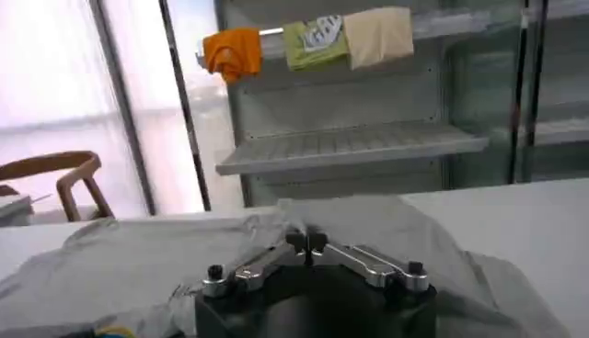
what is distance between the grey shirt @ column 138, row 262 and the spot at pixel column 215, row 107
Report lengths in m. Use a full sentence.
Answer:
The vector from the grey shirt @ column 138, row 262 to the spot at pixel column 215, row 107 has a length of 1.074 m.
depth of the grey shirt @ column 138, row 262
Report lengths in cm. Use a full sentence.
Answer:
The grey shirt @ column 138, row 262 sits 37.4 cm from the camera.
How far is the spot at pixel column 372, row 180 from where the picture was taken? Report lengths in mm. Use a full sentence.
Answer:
The spot at pixel column 372, row 180 appears at a camera distance of 1365 mm.
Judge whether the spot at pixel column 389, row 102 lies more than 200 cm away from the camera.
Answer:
No
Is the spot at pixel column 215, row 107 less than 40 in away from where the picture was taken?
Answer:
No
